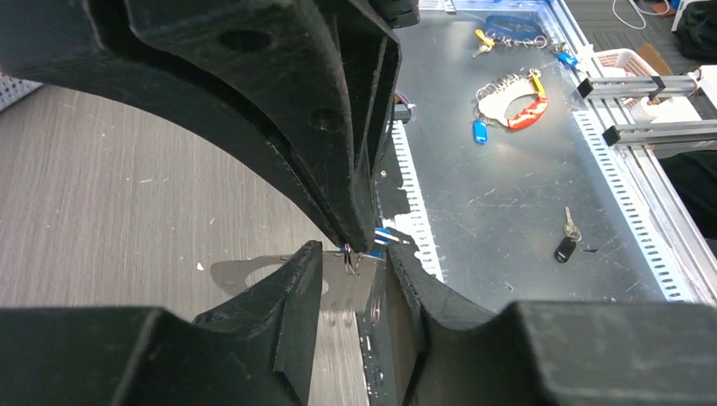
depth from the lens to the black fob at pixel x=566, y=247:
54.6cm
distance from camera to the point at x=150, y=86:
6.3cm
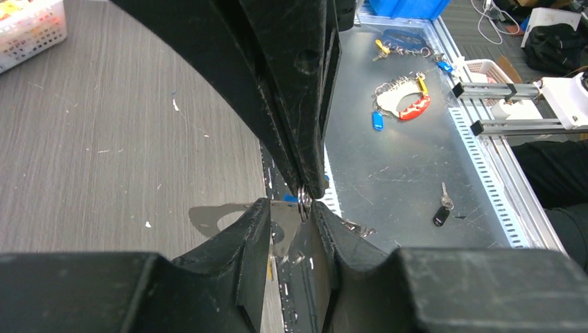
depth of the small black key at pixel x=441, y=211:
57.7cm
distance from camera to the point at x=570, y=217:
66.6cm
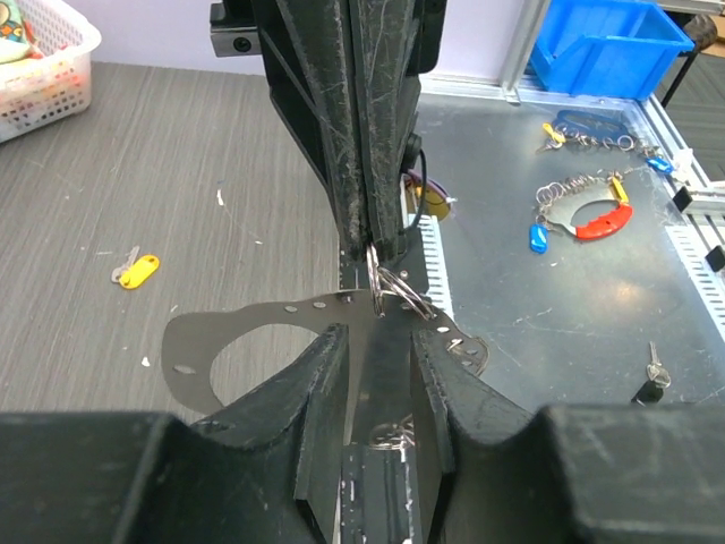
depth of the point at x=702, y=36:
133.0cm
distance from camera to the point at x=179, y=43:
78.5cm
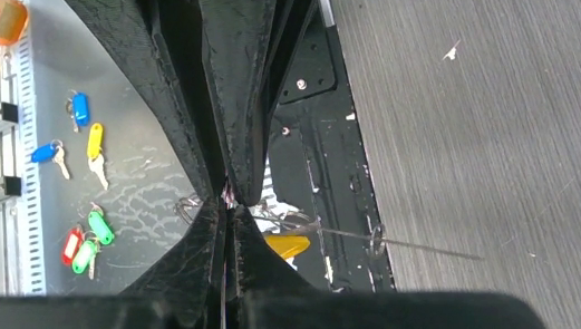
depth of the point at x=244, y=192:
14.0cm
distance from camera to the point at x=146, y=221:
57.5cm
